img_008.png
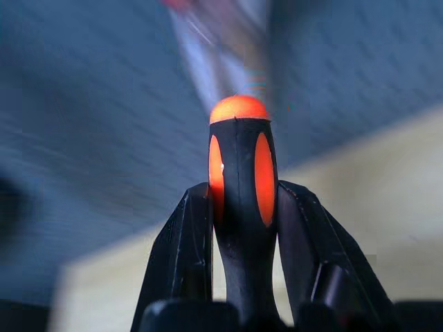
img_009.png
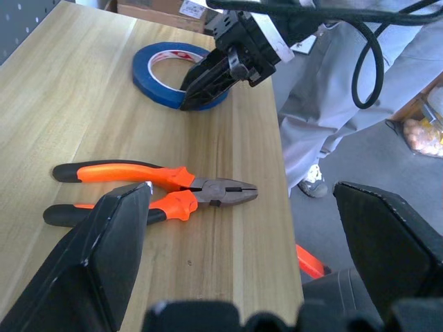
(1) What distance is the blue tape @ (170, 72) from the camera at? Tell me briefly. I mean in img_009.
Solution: About 32.8 cm from the camera.
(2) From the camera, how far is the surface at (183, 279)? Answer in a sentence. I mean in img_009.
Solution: The surface at (183, 279) sits about 19.8 cm away.
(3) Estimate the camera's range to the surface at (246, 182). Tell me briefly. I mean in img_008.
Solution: 9.1 cm from the camera.
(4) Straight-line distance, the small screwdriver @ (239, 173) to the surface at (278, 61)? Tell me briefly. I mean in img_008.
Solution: About 13.5 cm.
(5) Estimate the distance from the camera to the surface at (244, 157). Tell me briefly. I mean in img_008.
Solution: Roughly 9.1 cm.
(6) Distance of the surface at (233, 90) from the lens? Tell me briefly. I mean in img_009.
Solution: Approximately 34.0 cm.
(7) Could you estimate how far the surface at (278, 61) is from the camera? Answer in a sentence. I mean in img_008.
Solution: It's 19.5 cm away.
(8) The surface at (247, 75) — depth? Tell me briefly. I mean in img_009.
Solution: Approximately 25.4 cm.
